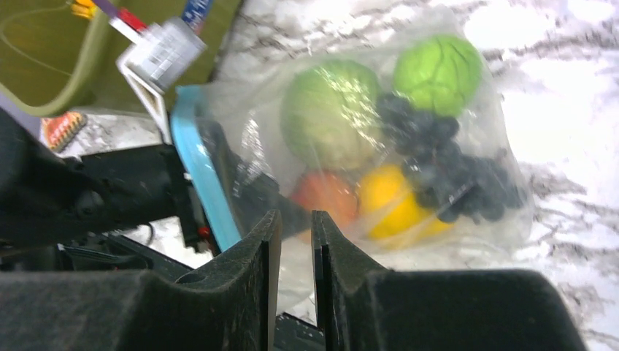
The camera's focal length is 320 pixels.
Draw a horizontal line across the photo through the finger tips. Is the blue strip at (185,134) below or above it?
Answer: above
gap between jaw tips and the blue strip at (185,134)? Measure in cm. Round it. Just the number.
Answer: 9
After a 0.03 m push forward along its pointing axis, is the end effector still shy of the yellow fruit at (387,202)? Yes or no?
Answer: yes
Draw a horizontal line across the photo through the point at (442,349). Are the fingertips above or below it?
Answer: above
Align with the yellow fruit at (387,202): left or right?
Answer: right
